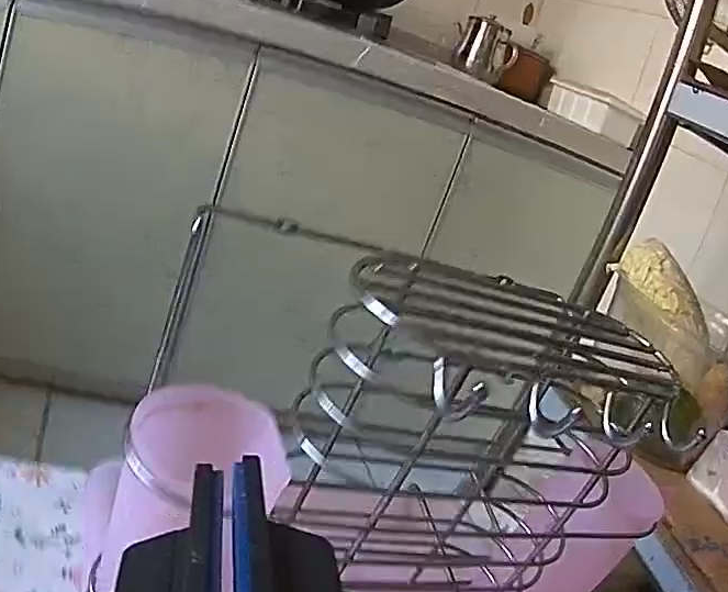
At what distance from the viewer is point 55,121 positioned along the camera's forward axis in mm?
940

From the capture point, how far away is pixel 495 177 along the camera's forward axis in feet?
3.94

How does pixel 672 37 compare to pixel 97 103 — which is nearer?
pixel 97 103

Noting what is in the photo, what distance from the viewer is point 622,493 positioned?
0.31 metres

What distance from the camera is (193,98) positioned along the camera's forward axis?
99.1cm

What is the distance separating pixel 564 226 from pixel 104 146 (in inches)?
33.88

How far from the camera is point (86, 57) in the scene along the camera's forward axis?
2.993 ft

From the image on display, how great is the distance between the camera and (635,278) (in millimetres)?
723

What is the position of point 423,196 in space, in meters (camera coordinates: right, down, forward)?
(0.106, -0.173, 1.177)

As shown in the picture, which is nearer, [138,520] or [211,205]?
[138,520]

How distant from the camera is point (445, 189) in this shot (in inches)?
46.61

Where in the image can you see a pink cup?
(180, 451)

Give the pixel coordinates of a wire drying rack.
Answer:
(499, 331)

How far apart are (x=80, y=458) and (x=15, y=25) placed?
720 millimetres

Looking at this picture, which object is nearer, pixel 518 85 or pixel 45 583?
pixel 45 583

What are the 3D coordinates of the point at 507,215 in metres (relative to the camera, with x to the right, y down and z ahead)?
(0.272, -0.148, 1.243)

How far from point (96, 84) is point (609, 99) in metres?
0.91

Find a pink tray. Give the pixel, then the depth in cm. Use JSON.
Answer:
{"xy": [608, 528], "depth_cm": 30.1}

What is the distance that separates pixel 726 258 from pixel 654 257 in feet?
1.35

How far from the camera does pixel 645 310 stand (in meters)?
0.72
